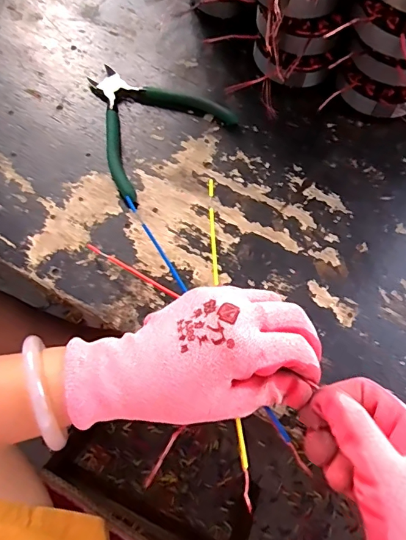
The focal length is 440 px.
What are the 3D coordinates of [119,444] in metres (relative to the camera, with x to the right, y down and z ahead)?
(-0.152, 0.318, 0.861)

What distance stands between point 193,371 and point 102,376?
0.06 metres

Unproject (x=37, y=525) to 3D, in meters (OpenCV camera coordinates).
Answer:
(-0.147, 0.226, 0.429)

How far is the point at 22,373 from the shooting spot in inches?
10.74

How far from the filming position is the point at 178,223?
0.38 metres

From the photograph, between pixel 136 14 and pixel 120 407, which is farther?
pixel 136 14

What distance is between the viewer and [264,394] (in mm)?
278

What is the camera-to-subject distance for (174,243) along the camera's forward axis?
378mm

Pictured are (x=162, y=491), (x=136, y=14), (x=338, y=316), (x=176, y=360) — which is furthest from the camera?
(x=162, y=491)

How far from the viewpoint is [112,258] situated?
372mm

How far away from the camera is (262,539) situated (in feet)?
2.69

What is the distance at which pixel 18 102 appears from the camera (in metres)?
0.42

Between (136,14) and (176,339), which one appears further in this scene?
(136,14)

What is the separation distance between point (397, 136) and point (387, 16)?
12.0 cm

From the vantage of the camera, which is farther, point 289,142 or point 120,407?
point 289,142

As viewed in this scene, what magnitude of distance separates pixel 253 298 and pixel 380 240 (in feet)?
0.53

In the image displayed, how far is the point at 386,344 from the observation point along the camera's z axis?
0.35m

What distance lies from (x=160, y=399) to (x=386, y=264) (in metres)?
0.22

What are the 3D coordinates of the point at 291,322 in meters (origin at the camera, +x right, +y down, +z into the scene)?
(0.055, 0.032, 0.275)

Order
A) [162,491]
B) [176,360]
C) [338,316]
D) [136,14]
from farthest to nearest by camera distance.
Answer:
[162,491] > [136,14] > [338,316] > [176,360]

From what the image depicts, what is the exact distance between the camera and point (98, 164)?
15.86 inches

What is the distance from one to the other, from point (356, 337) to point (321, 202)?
0.398 feet

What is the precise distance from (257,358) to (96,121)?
0.938 feet
